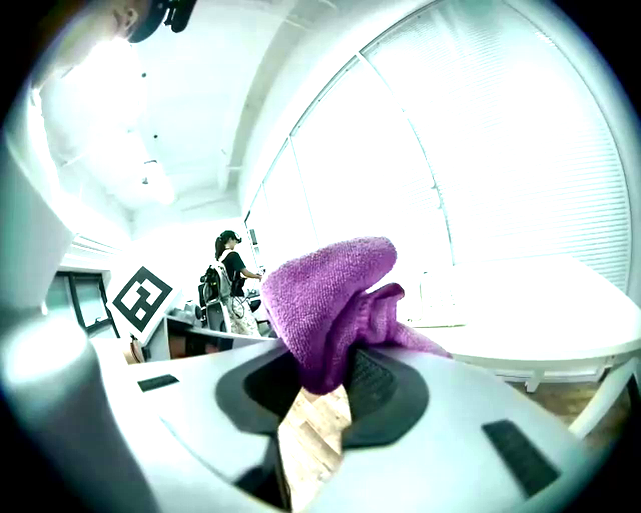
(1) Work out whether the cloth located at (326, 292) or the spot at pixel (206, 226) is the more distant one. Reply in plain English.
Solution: Out of the cloth located at (326, 292) and the spot at pixel (206, 226), the one further from the camera is the spot at pixel (206, 226).
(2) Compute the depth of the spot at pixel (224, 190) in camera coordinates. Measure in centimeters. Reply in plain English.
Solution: Looking through the camera, the spot at pixel (224, 190) is about 375.4 cm away.
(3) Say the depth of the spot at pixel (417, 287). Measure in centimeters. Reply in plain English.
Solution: In this image, the depth of the spot at pixel (417, 287) is roughly 38.0 cm.
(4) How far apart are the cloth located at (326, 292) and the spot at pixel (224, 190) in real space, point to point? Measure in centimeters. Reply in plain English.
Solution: The spot at pixel (224, 190) lies at a distance from the cloth located at (326, 292) of about 506.2 cm.
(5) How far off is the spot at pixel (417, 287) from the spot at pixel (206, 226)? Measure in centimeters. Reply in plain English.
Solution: Taking depth into account, the spot at pixel (206, 226) and the spot at pixel (417, 287) are 464.0 cm apart.
